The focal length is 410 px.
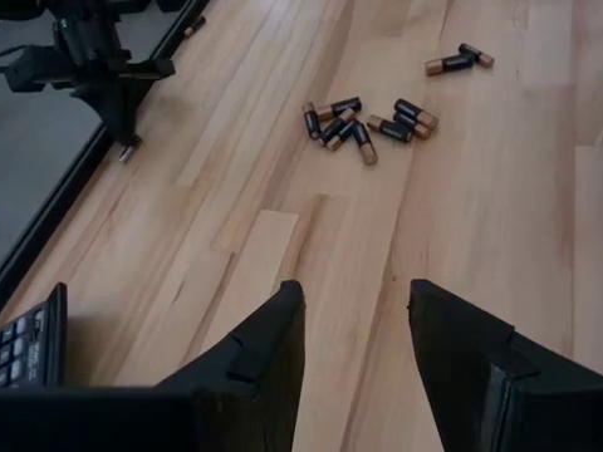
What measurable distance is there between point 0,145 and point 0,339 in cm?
238.4

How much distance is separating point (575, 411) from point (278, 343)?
0.144 feet

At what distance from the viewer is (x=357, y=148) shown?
416 mm

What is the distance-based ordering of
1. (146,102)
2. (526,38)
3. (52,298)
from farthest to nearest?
(146,102), (526,38), (52,298)

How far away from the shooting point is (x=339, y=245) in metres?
0.362

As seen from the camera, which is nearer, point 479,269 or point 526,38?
point 479,269

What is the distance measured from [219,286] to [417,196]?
0.199 m

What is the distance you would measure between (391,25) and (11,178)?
220.0 centimetres

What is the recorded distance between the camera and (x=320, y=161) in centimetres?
42.0

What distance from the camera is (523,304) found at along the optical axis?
292mm

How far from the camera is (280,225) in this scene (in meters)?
0.392

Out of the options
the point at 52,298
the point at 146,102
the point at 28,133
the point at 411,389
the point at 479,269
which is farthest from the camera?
the point at 28,133

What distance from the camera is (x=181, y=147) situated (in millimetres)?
496

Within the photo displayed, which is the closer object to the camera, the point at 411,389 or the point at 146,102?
the point at 411,389

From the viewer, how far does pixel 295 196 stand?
1.330ft

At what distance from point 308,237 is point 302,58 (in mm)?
268

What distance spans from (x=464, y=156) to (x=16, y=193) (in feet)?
7.246

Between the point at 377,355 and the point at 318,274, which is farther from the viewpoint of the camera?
the point at 318,274

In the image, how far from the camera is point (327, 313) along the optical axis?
332mm

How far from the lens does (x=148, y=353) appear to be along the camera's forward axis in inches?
14.14

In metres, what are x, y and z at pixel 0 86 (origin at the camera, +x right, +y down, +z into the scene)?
(-1.925, -0.896, 2.636)

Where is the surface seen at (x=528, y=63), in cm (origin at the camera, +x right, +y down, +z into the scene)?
(23.5, -16.8, 41.2)

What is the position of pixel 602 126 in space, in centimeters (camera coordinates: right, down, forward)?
(26.6, -8.8, 34.9)
